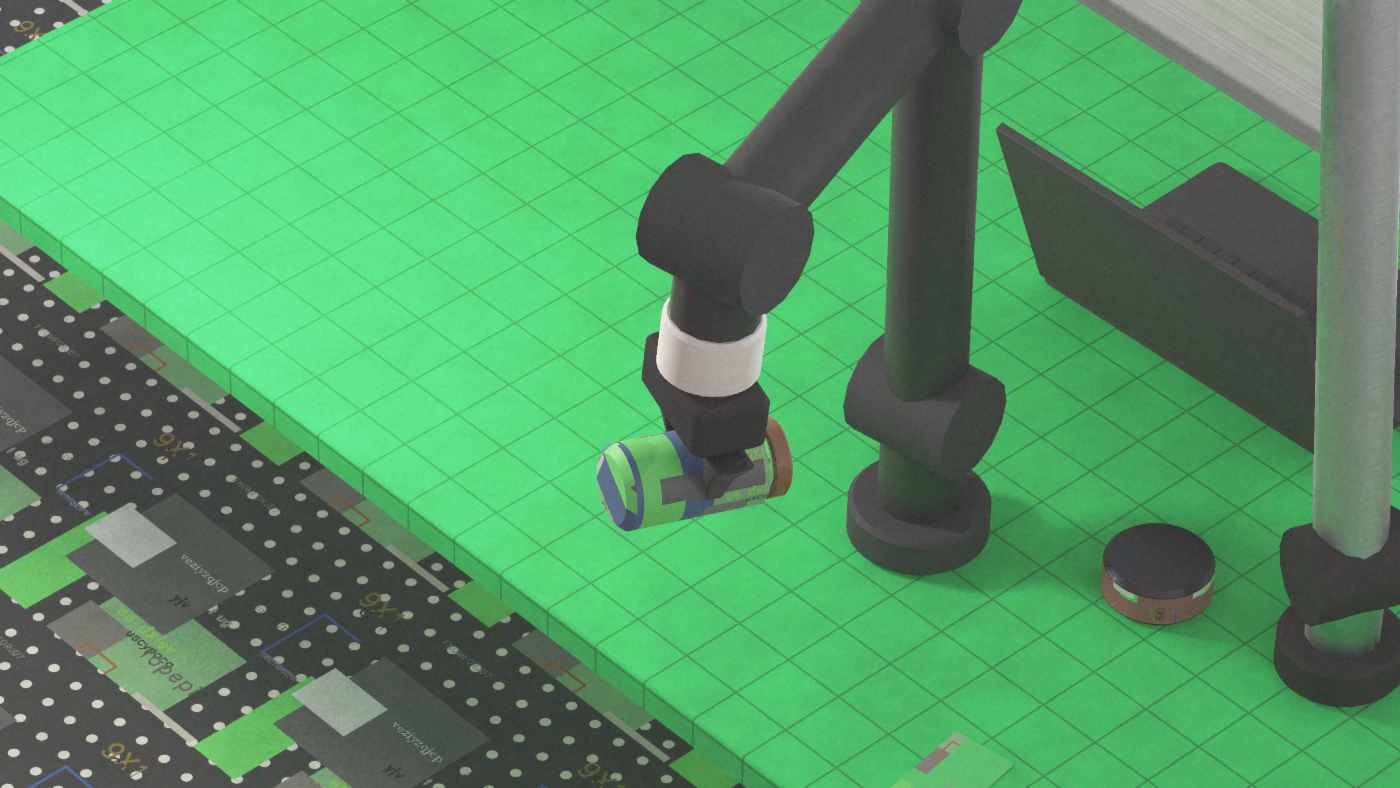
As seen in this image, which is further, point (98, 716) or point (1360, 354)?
point (98, 716)

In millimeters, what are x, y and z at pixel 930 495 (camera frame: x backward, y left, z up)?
(-4517, -174, -77)

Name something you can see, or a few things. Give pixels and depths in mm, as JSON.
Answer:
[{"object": "can", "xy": [1158, 574], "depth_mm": 4497}]

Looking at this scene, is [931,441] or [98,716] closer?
[931,441]

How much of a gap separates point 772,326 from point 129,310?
51.6 centimetres

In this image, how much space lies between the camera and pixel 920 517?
453.2cm

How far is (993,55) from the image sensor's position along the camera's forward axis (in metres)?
5.043

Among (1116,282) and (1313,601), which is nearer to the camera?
(1313,601)

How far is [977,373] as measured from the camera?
4.470m

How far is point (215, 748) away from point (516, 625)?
0.310 meters

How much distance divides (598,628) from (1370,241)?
67.1 cm

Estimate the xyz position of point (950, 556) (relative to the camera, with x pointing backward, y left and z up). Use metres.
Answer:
(-4.533, -0.190, -0.123)

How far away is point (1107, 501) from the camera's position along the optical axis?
461.3 centimetres

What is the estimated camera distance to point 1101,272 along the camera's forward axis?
4709 mm

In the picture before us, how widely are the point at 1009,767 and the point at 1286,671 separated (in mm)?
228

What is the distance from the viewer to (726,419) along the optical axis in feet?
13.636

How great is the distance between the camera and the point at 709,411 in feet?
13.622

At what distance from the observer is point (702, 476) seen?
4.218 m
